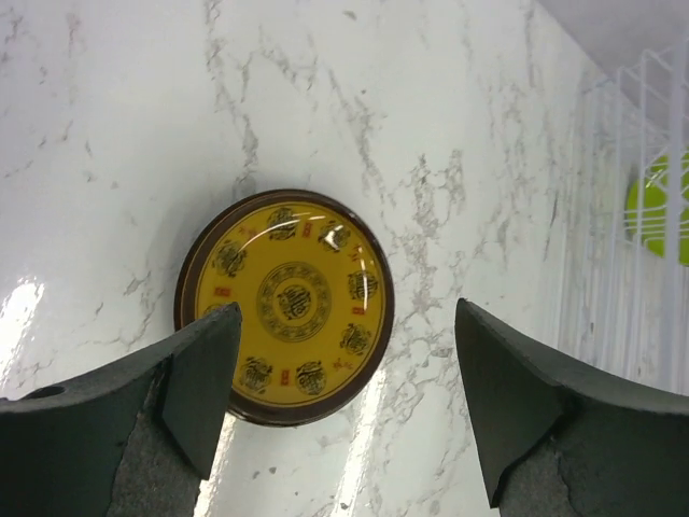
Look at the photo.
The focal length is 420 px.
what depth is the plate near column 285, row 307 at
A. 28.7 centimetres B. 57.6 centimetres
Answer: A
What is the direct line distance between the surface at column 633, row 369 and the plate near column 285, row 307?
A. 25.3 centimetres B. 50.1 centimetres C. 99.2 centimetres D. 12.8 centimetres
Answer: B
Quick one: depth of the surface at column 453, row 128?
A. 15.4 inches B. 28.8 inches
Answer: A
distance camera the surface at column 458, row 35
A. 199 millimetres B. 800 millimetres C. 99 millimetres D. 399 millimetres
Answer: D
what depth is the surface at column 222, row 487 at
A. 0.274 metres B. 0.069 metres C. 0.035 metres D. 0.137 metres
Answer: A
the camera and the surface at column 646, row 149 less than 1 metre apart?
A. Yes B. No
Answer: A
